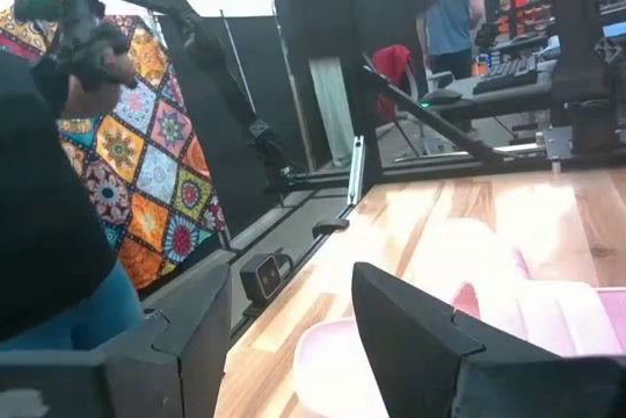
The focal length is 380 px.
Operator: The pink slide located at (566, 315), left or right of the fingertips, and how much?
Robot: 16.9 centimeters to the right.
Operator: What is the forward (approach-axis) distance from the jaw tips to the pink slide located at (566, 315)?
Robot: 8.6 centimeters.
